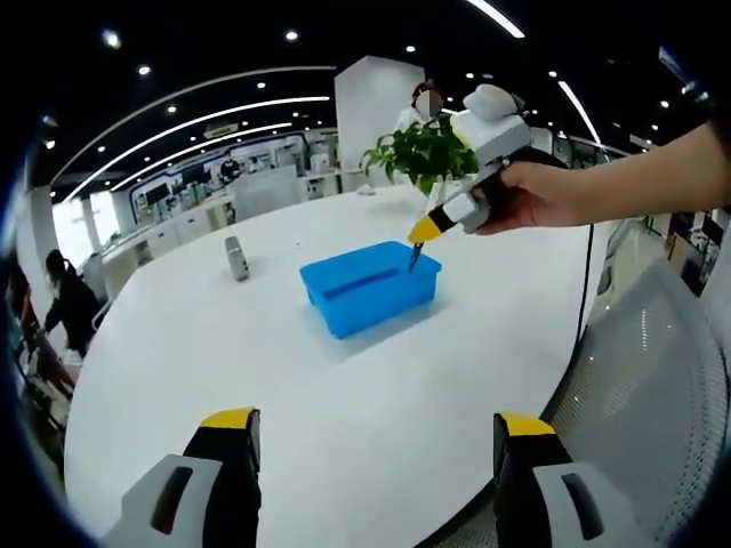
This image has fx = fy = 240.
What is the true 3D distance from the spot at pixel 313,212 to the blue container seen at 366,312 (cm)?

approximately 67.7 cm

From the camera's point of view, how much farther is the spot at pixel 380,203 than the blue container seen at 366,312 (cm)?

approximately 58.2 cm

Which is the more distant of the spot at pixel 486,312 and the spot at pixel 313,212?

the spot at pixel 313,212

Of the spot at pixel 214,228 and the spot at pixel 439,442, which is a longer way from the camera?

the spot at pixel 214,228

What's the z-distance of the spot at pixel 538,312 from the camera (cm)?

approximately 30.1 cm

